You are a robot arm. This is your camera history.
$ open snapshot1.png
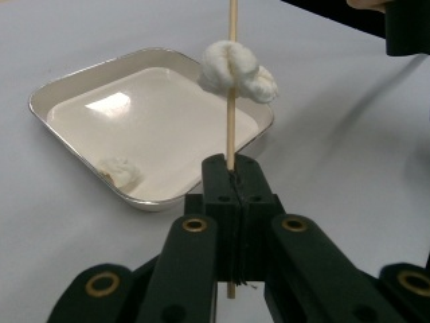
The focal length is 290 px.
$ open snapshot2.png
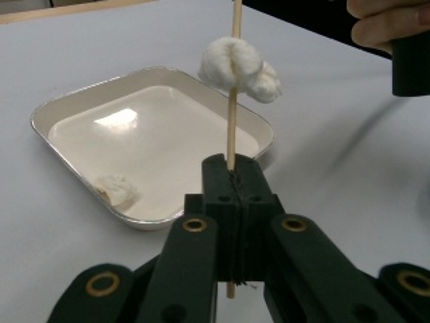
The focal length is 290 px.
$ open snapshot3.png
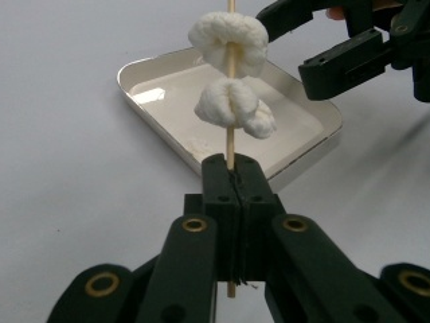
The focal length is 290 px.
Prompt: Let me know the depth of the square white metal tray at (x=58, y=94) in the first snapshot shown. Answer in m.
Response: 0.23

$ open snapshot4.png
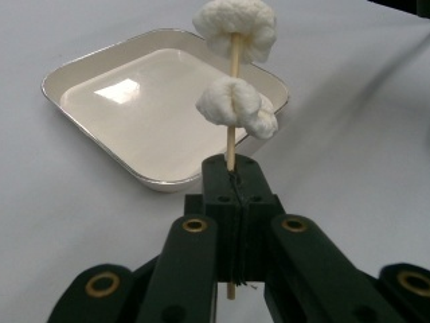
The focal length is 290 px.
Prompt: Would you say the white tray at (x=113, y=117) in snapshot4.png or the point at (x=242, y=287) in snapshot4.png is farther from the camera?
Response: white tray at (x=113, y=117) in snapshot4.png

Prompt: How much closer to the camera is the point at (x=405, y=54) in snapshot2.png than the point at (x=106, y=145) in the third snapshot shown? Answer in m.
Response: 0.04

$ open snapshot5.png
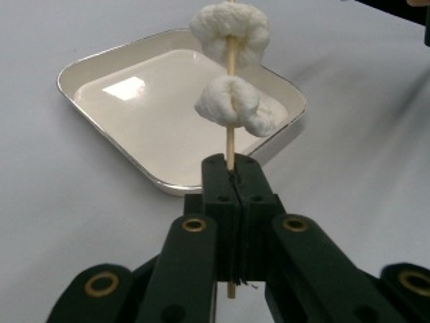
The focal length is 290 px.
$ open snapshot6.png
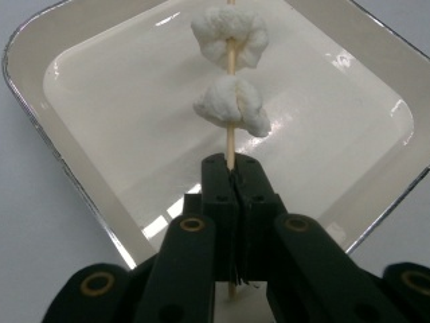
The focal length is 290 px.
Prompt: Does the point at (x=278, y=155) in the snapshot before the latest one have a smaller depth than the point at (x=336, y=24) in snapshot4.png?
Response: Yep.

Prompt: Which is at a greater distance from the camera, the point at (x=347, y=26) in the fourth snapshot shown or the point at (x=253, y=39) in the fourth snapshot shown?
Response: point at (x=347, y=26) in the fourth snapshot shown

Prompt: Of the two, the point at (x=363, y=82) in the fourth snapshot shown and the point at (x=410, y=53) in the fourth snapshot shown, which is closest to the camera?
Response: point at (x=363, y=82) in the fourth snapshot shown

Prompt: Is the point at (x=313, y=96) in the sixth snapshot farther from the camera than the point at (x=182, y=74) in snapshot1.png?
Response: Nope.

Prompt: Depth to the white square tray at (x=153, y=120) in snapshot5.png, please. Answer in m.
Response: 0.22

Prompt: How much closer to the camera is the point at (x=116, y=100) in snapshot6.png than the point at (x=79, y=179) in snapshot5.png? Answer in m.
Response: 0.05

